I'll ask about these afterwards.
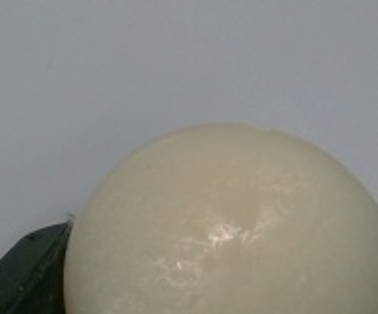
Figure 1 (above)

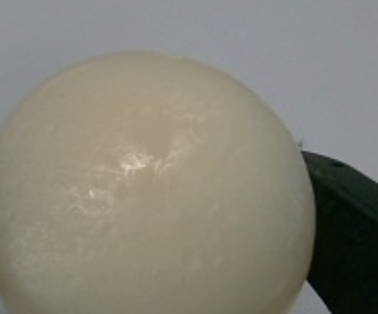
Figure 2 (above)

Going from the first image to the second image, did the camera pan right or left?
Right.
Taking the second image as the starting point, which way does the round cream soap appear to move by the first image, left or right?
Right.
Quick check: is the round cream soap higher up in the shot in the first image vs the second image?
No.
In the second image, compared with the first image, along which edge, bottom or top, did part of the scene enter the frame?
Bottom.
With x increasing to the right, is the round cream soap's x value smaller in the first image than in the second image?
No.
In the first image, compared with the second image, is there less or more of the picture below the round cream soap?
Less.
